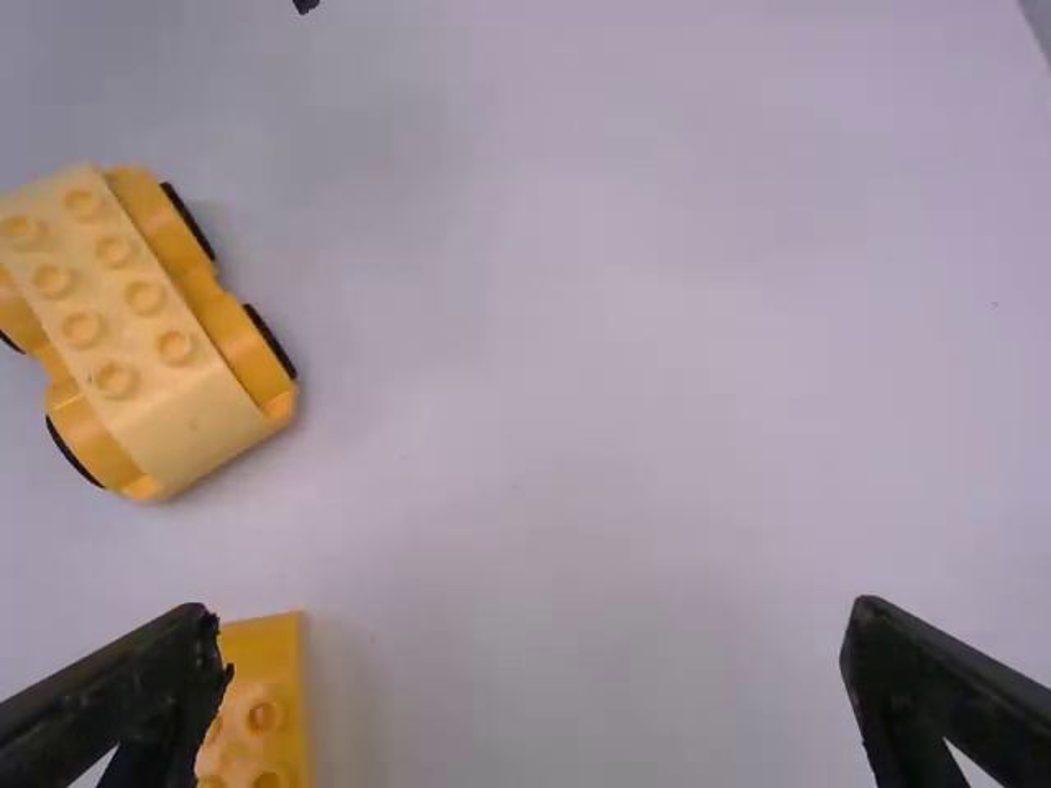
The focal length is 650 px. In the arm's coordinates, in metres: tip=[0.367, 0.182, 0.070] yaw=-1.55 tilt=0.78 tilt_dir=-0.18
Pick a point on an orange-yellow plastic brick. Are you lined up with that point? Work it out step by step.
Orange-yellow plastic brick: pixel (257, 742)
Where the gripper would land if it went straight down: (465, 621)
Offset right in the picture ≈ -0.054 m
Offset up in the picture ≈ -0.028 m
Picture right, in the arm's axes = (cos(yaw), sin(yaw)) = (cos(-1.55), sin(-1.55)) = (0.021, -1.000)
Picture up, in the arm's axes = (-sin(yaw), cos(yaw)) = (1.000, 0.021)
Move = offset right × picture right + offset up × picture up = -0.054 × (0.021, -1.000) + (-0.028) × (1.000, 0.021) = (-0.029, 0.053) m
Goal = tip + move = (0.367, 0.182) + (-0.029, 0.053) = (0.338, 0.235) m
Length of the move = √((-0.029)² + 0.053²) = 0.060 m
Lined up (within 0.02 m)? 0.060 ≥ 0.02, so no
